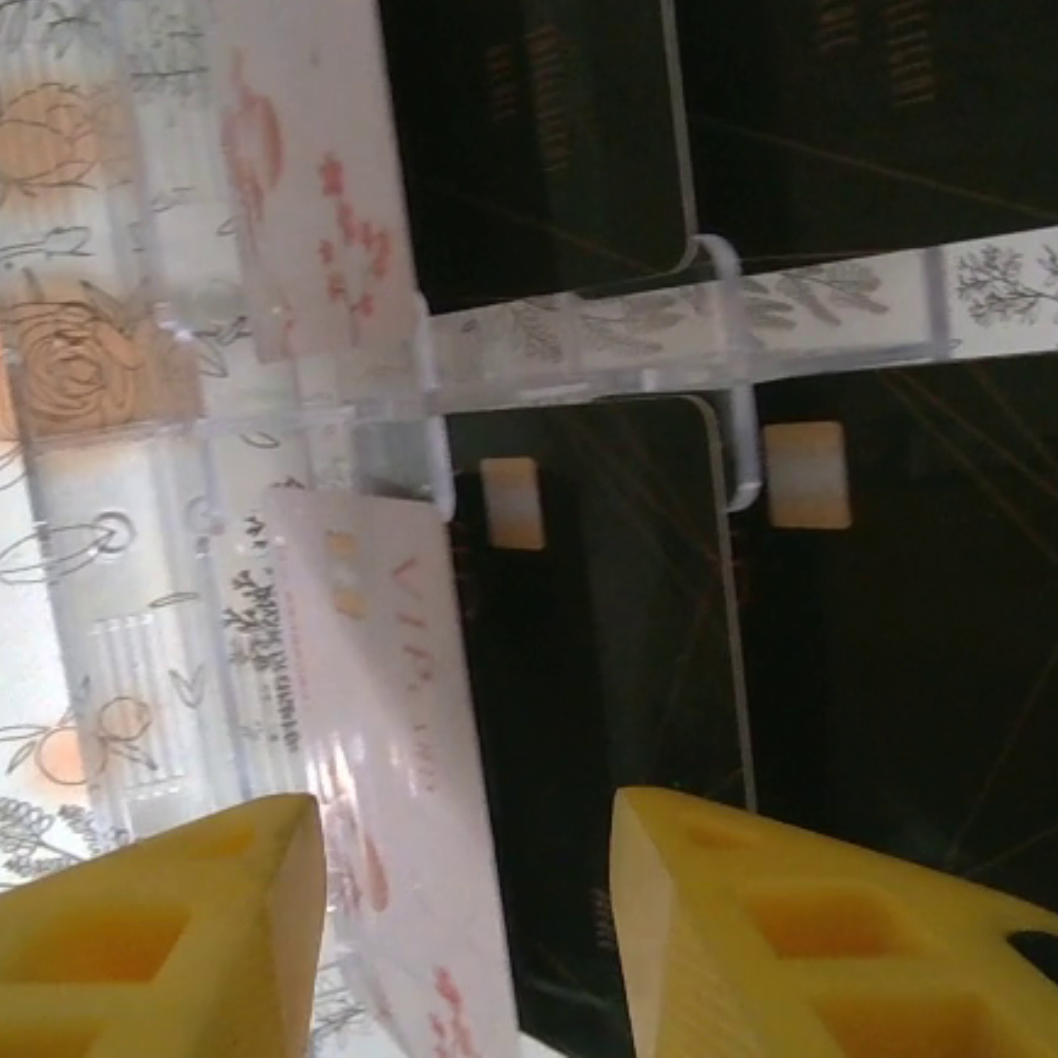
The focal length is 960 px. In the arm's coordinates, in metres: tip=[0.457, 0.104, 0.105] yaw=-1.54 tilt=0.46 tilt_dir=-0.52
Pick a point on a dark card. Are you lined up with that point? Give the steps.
Dark card: pixel (593, 588)
Spot straight below the gripper: (345, 640)
Error right in the picture ~ 0.017 m
Error up in the picture ~ 0.022 m
Picture right, in the arm's axes = (cos(yaw), sin(yaw)) = (cos(-1.54), sin(-1.54)) = (0.031, -1.000)
Picture up, in the arm's axes = (-sin(yaw), cos(yaw)) = (1.000, 0.031)
Move = error right * picture right + error up * picture up = 0.017 * (0.031, -1.000) + 0.022 * (1.000, 0.031) = (0.023, -0.016) m
Goal = tip + move = (0.457, 0.104) + (0.023, -0.016) = (0.480, 0.088) m
Distance to move = sqrt(0.023**2 + (-0.016)**2) = 0.028 m
Lined up (within 0.02 m)? 0.028 >= 0.02, so no
